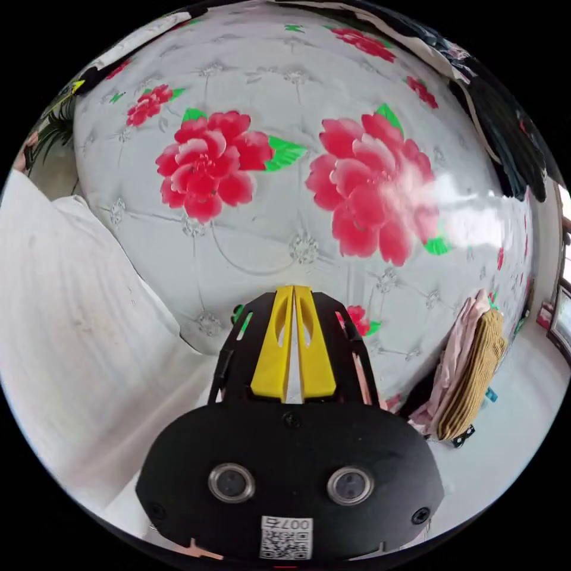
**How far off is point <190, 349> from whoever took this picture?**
18.0 cm

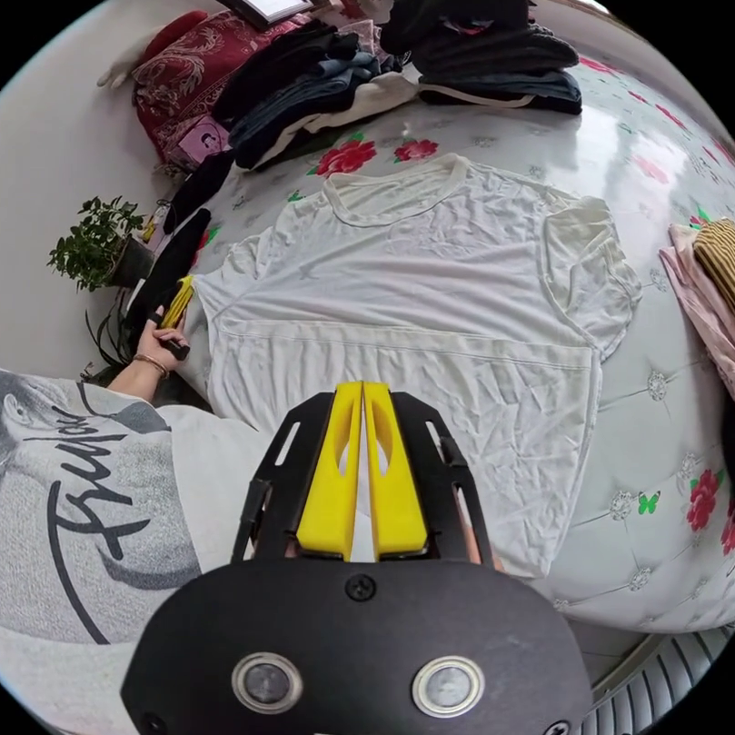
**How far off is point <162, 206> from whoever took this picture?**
82.4 cm

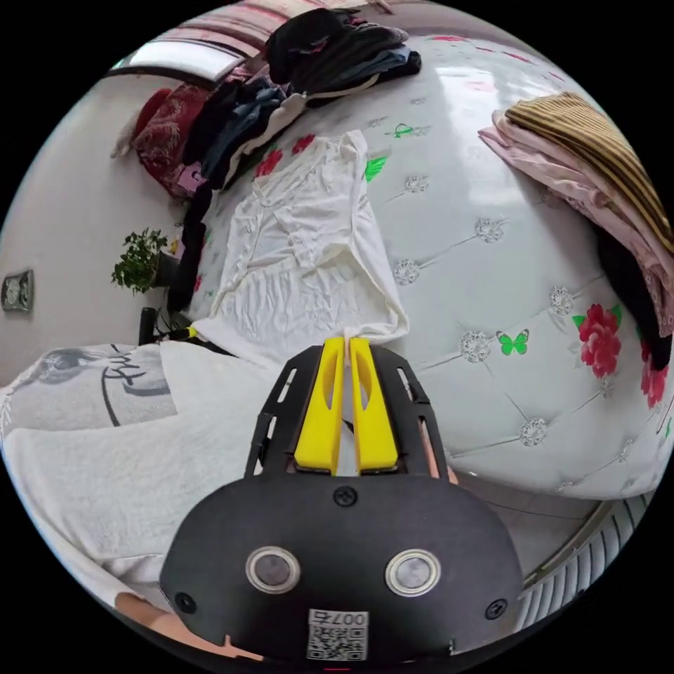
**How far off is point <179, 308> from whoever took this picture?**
75.4 cm

